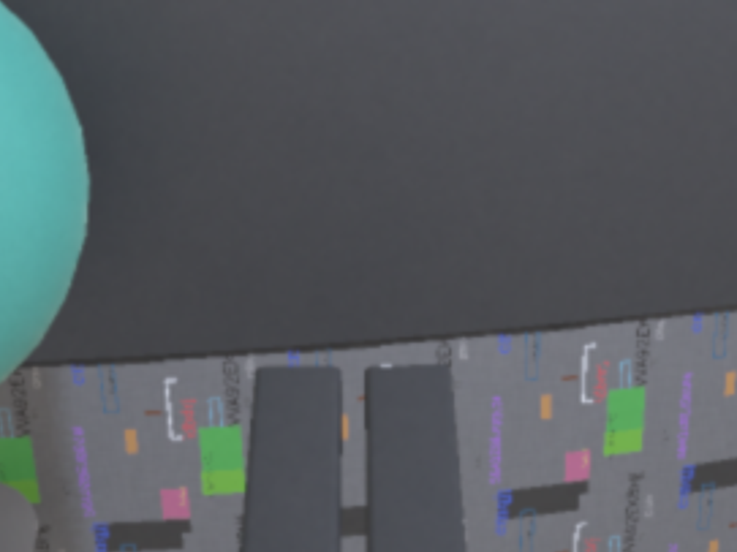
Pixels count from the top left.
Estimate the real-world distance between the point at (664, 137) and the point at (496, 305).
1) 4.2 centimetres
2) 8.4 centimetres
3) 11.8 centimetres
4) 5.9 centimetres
1
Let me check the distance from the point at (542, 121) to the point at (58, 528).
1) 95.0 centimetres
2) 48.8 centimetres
1
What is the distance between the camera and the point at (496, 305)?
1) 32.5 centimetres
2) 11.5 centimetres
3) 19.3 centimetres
3
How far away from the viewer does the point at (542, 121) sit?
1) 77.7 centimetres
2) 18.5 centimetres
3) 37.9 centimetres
2
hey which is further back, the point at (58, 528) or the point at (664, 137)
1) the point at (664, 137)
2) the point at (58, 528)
2
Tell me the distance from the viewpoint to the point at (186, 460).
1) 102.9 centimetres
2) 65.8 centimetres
1
